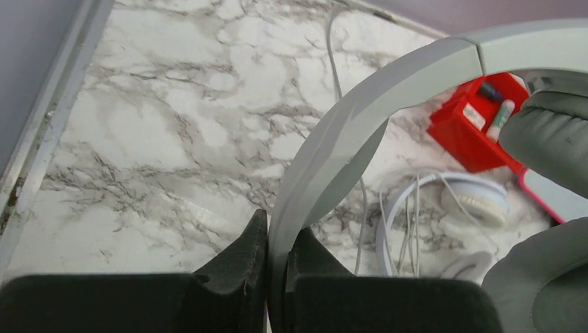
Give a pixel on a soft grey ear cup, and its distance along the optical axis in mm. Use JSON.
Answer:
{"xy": [571, 141], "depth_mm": 91}

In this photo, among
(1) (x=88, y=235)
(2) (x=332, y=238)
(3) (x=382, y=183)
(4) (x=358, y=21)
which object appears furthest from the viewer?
(4) (x=358, y=21)

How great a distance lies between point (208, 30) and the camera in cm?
44.7

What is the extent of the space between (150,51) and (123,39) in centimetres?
3.5

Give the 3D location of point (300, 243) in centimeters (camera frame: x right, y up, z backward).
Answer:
(0.2, -2.3, -9.9)

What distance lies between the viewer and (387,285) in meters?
0.033

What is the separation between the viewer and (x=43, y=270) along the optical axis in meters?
0.343

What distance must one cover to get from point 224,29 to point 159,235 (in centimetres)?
28.6

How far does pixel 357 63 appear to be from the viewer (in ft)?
1.619

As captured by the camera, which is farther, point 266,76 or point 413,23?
point 413,23

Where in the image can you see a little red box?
(477, 118)

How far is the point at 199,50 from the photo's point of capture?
0.438m

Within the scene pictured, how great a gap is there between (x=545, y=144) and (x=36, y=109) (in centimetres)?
49.2

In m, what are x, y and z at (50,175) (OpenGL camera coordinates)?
(-0.271, -0.010, -0.363)

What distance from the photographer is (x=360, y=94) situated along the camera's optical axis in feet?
0.313

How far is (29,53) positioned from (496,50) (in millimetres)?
481

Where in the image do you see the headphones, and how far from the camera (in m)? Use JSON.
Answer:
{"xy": [375, 111], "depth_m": 0.089}

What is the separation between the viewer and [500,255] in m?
0.482

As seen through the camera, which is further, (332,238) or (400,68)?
(332,238)

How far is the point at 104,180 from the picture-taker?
37.6 cm
